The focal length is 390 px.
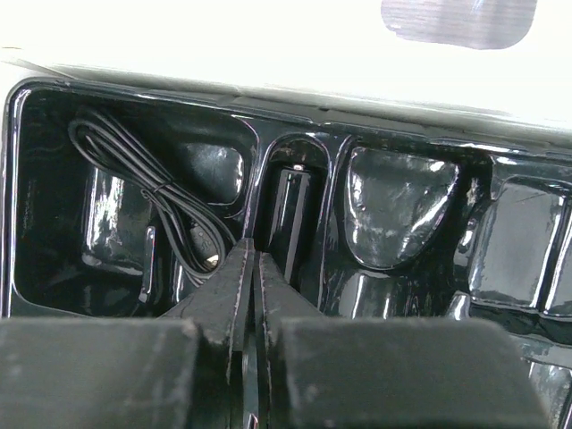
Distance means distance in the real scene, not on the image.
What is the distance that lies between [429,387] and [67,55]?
15.9 cm

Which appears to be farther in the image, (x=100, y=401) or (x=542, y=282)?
(x=542, y=282)

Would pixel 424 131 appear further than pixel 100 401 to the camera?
Yes

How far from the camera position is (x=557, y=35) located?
0.120m

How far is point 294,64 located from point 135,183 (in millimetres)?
92

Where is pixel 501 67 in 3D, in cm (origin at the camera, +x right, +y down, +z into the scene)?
(6.6, -4.5, 12.2)

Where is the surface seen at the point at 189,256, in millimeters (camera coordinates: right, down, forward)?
(-44, 19, 173)

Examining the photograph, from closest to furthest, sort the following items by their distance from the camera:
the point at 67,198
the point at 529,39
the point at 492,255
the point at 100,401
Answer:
the point at 100,401 < the point at 529,39 < the point at 492,255 < the point at 67,198

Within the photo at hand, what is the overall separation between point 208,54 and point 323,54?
0.129 ft

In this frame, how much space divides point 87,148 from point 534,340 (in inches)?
7.73

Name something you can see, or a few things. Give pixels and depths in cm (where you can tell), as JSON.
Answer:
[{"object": "coiled black cable", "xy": [164, 189]}, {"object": "glossy black tray", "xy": [407, 210], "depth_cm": 16.2}]

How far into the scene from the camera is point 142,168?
169 millimetres

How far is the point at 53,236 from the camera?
6.89 inches

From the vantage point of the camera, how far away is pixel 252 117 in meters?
0.140

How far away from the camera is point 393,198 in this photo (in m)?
0.160

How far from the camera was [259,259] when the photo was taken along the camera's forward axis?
132 mm

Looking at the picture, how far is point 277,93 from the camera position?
0.134m

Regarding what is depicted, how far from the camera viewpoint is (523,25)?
0.396 ft
